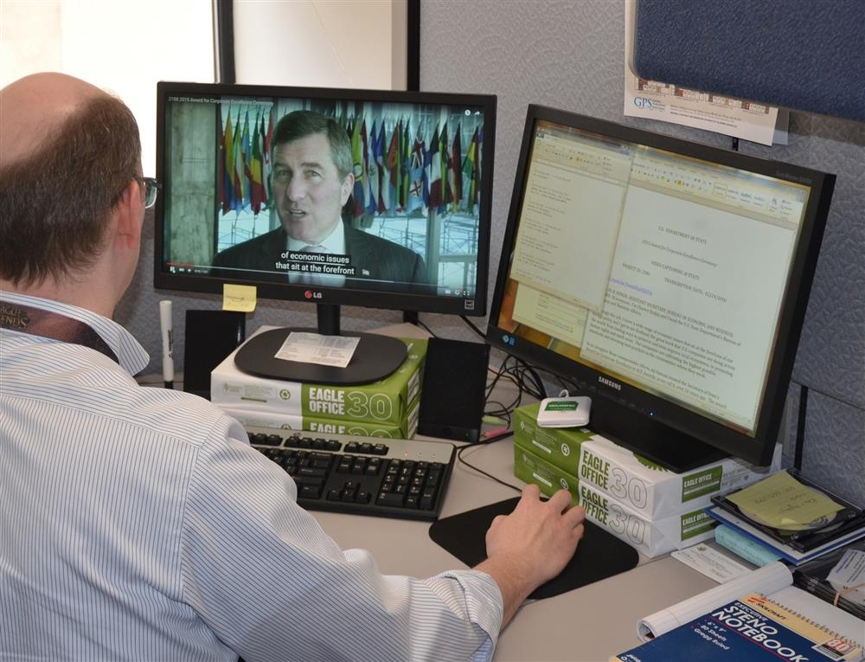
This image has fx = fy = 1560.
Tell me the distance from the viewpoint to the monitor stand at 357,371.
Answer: 2.2 meters
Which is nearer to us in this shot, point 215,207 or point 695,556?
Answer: point 695,556
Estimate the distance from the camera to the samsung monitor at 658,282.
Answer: 2.0 meters
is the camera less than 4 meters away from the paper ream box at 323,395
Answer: yes
